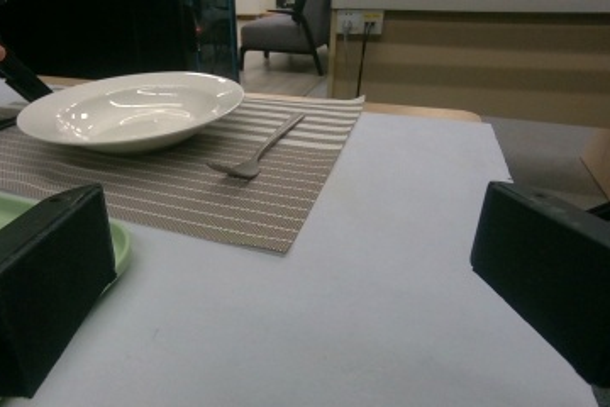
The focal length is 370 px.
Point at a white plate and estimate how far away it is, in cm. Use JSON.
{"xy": [133, 114], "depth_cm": 41.1}
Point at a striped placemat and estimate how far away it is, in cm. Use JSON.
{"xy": [166, 192], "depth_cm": 28.2}
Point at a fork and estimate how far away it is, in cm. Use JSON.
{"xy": [244, 170], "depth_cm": 30.4}
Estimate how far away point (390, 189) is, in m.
0.28
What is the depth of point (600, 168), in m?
1.62
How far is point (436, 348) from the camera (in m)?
0.16
